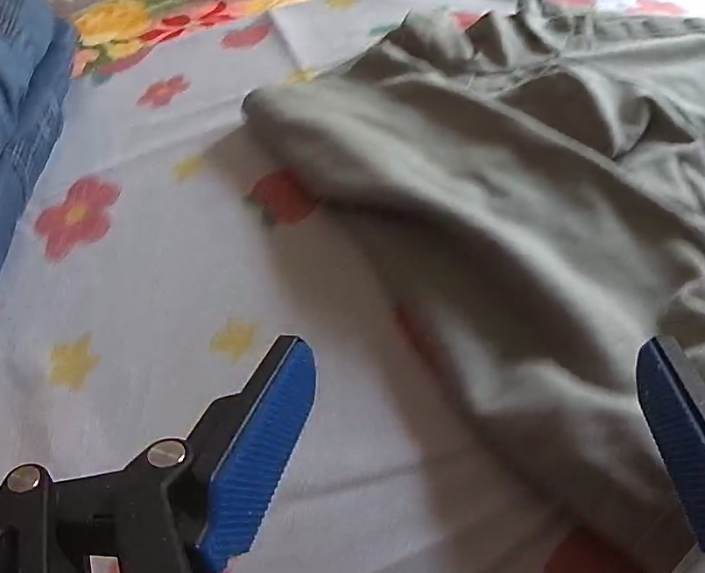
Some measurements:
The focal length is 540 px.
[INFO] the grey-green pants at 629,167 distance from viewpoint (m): 0.196
